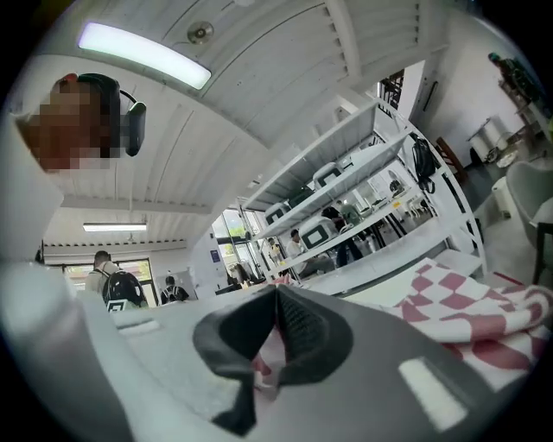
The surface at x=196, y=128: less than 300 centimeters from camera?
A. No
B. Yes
B.
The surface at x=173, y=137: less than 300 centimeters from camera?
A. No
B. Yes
B.
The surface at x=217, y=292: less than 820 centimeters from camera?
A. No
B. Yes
B.
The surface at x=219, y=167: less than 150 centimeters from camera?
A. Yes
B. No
B.
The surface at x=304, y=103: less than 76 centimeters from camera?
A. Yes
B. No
B.
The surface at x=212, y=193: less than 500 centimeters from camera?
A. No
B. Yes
B.
